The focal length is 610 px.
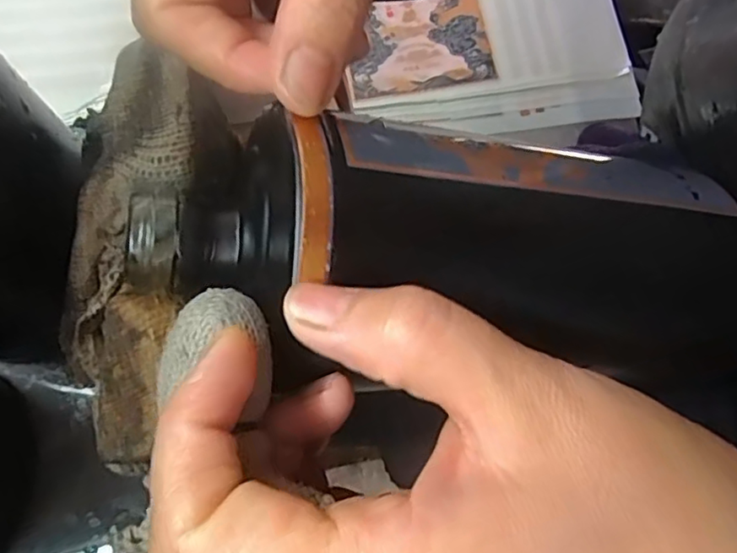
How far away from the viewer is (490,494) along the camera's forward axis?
11.5 cm

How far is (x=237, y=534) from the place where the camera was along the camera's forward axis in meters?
0.106

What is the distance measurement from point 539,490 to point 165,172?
122 mm

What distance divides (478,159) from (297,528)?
103 mm

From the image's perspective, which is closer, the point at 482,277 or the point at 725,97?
the point at 482,277

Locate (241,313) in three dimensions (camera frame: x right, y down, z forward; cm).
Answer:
(-2.9, 0.8, 13.8)

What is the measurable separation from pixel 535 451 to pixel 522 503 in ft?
0.034

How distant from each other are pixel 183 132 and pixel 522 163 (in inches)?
3.72

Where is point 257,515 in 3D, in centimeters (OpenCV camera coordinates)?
(-1.9, 4.2, 10.9)

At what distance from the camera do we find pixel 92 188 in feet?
0.539

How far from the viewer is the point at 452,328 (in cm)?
12.1

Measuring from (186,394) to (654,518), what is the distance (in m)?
0.093

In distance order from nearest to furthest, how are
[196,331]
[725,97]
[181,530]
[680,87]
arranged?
[181,530] < [196,331] < [725,97] < [680,87]

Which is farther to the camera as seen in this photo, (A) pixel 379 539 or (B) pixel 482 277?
(B) pixel 482 277

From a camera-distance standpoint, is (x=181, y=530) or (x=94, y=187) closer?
(x=181, y=530)

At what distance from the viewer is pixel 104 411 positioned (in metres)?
0.147

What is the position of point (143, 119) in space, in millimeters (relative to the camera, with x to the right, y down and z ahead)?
(-61, -43, 164)

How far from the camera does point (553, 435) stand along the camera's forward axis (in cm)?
11.9

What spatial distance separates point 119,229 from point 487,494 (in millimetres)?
121

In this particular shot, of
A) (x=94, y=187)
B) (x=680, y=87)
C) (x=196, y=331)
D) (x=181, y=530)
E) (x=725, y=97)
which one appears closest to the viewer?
(x=181, y=530)

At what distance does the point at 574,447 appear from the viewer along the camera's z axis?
0.118 meters

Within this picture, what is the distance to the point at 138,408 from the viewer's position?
147 mm

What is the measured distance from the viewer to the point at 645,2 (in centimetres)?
75.5
